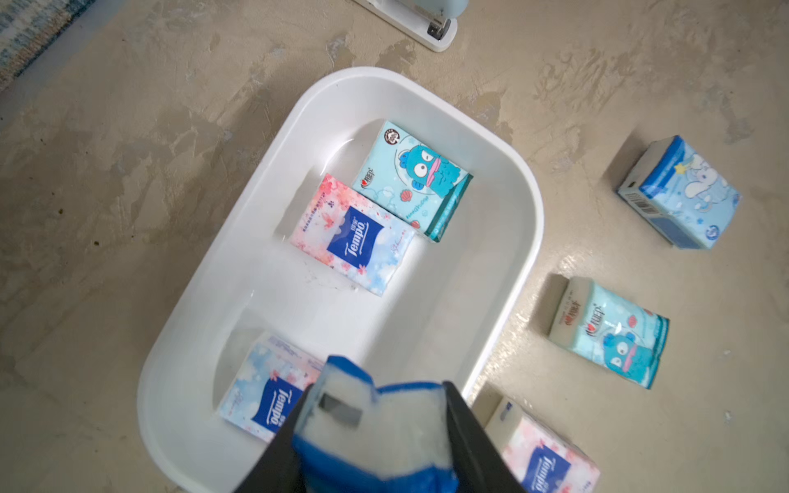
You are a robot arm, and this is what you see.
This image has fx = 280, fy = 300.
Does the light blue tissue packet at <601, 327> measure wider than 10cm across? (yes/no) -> No
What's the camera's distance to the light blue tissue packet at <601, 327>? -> The light blue tissue packet at <601, 327> sits about 20.4cm away.
